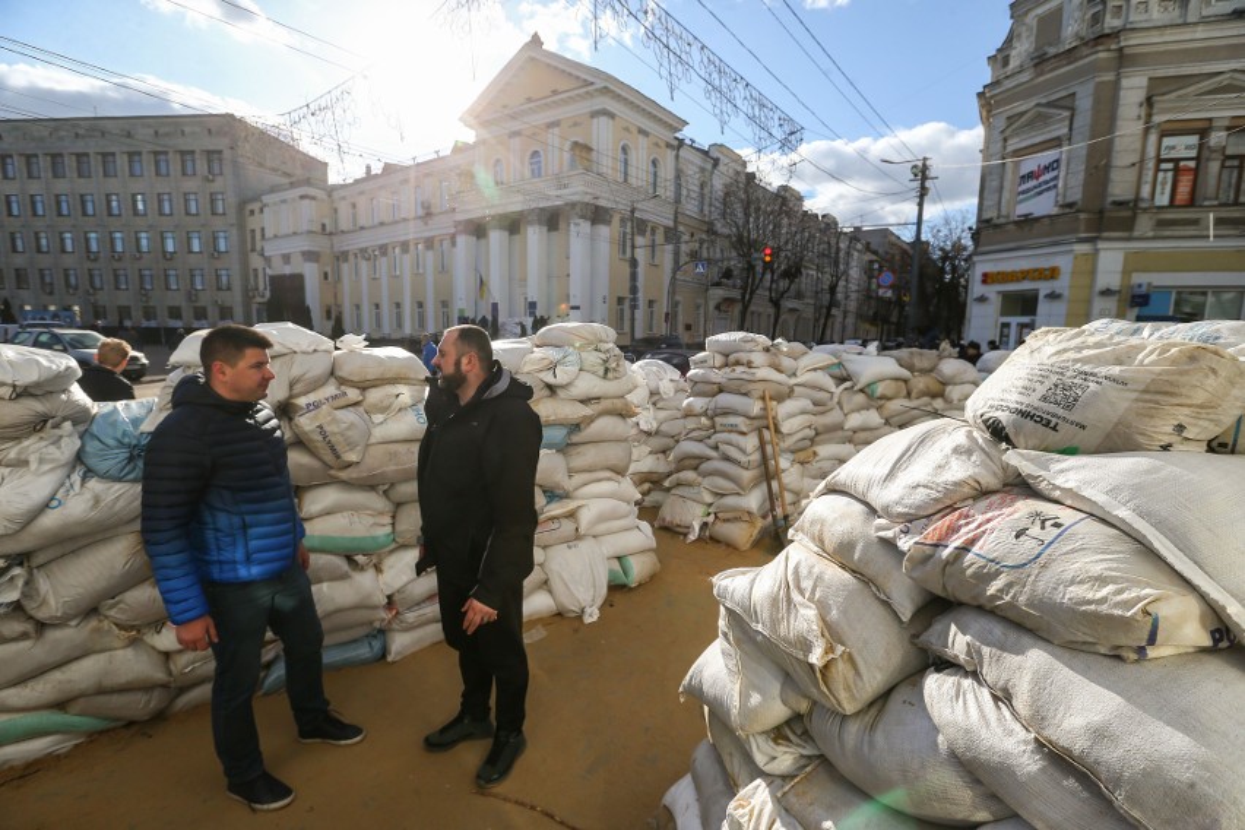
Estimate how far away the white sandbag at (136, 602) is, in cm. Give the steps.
Edges: (100, 614), (158, 588)
True span ≈ 28.6 cm
Span in pixels = √((158 − 100)² + (614 − 588)²) = 64 px
Focal length ≈ 550 px
Distance from the camera = focal length × true span ÷ span in pixels = 550 × 28.6 ÷ 64 = 245.8 cm
